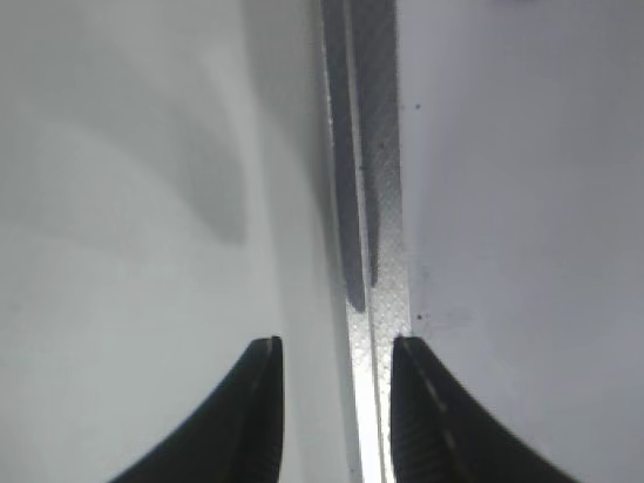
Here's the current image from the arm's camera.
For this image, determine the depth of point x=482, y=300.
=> That's 17.6 cm.
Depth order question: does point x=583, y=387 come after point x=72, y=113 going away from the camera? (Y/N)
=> Y
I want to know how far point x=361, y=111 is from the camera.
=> Maybe 15.3 cm.
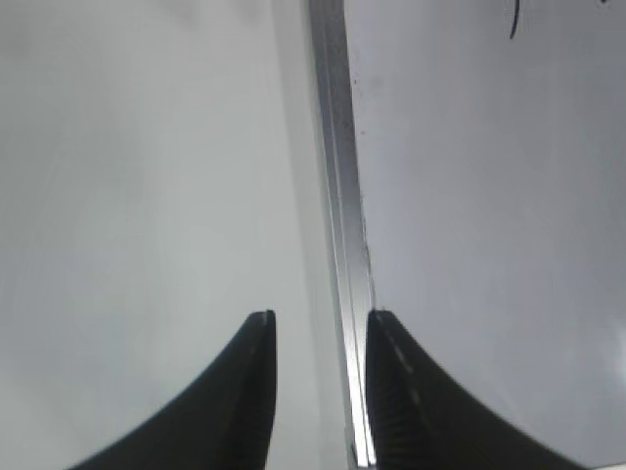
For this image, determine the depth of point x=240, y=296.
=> That's 27.3 cm.
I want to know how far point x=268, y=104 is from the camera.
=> Maybe 25.2 cm.
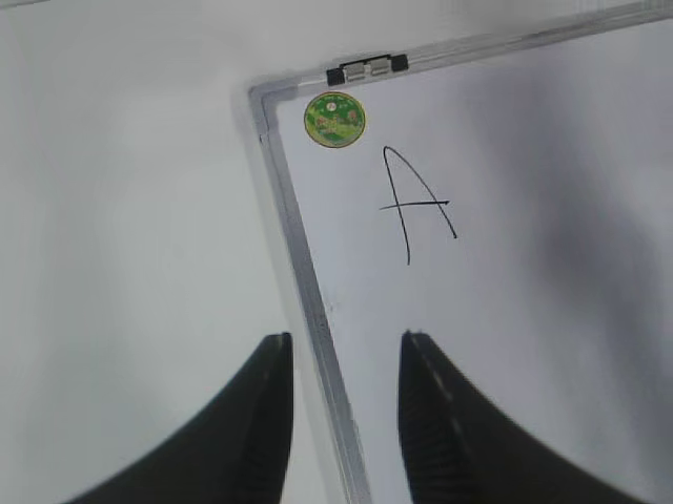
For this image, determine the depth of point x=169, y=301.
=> That's 43.7 cm.
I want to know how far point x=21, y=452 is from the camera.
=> Maybe 40.5 cm.
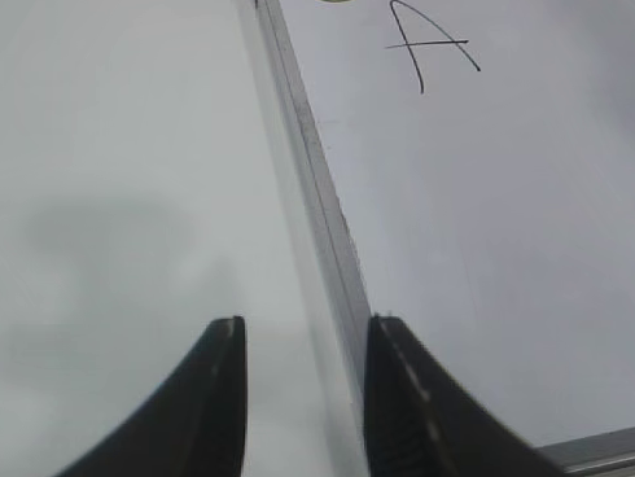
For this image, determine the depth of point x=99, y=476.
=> That's 7.1 cm.
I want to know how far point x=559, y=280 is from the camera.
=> Maybe 37.4 cm.
